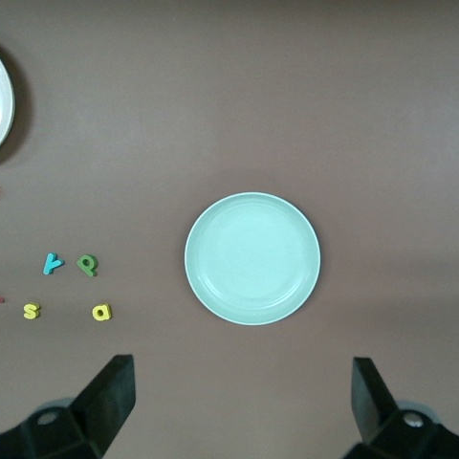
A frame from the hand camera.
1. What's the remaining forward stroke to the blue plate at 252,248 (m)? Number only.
0.398
